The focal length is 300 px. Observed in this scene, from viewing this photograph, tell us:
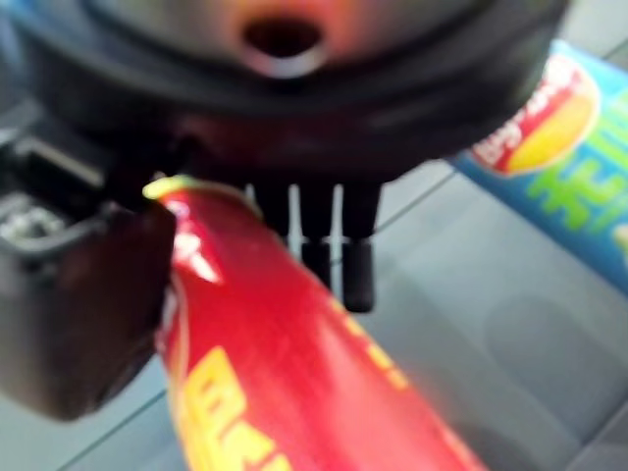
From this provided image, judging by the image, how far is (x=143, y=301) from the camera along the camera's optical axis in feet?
0.232

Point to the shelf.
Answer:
(471,325)

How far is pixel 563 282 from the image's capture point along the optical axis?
0.211 m

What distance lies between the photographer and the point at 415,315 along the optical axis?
218 mm

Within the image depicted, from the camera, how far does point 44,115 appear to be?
0.053 m

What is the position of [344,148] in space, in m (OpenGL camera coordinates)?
(0.006, 0.020, -0.061)

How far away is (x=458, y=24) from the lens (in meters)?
0.046

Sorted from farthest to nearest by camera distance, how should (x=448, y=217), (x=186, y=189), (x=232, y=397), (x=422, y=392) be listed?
1. (x=448, y=217)
2. (x=422, y=392)
3. (x=186, y=189)
4. (x=232, y=397)

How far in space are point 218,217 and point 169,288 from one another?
25mm

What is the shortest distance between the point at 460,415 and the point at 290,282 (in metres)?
0.178

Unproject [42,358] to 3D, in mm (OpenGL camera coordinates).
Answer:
(-55, -23, -60)

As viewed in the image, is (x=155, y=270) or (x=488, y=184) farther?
(x=488, y=184)

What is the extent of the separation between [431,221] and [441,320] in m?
0.082

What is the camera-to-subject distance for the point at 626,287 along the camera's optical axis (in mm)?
109

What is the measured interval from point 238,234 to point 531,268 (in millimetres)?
225

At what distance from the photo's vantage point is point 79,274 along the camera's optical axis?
2.12 inches

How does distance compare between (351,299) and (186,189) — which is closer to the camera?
(186,189)

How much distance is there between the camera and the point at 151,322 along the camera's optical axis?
7.7 cm
